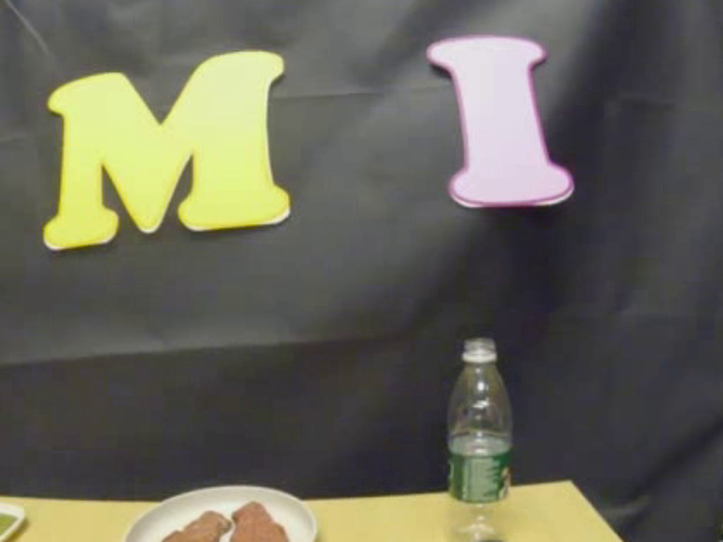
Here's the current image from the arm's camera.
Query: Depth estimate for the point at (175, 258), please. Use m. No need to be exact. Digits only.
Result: 0.76
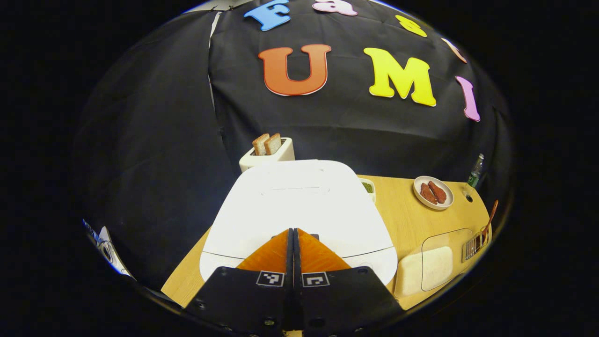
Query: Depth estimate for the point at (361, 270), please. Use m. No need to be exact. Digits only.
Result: 0.07
